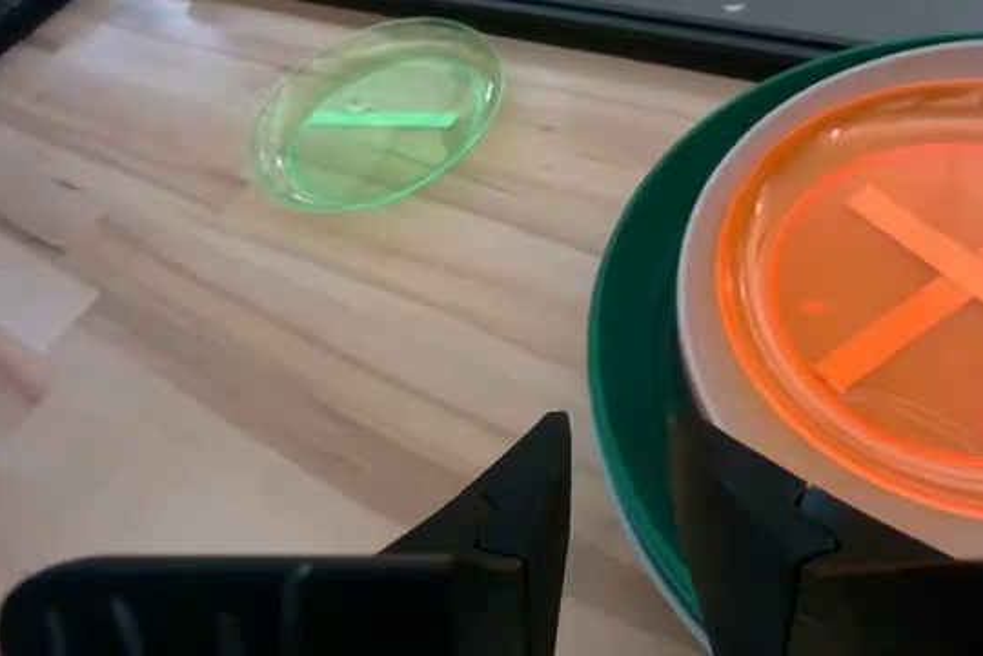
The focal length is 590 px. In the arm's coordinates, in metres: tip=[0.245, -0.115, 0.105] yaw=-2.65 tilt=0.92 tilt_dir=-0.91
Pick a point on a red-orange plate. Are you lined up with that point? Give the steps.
Red-orange plate: pixel (940, 310)
Spot straight below the gripper: (663, 521)
Offset right in the image ~ 0.087 m
Offset up in the image ~ 0.055 m
Image right, in the arm's axes = (cos(yaw), sin(yaw)) = (cos(-2.65), sin(-2.65)) = (-0.882, -0.472)
Image up, in the arm's axes = (-sin(yaw), cos(yaw)) = (0.472, -0.882)
Move = offset right * image right + offset up * image up = 0.087 * (-0.882, -0.472) + 0.055 * (0.472, -0.882) = (-0.051, -0.090) m
New position = tip + move = (0.245, -0.115) + (-0.051, -0.090) = (0.194, -0.205) m
Length of the move = sqrt((-0.051)**2 + (-0.090)**2) = 0.103 m
Lined up (within 0.02 m)? 0.103 >= 0.02, so no
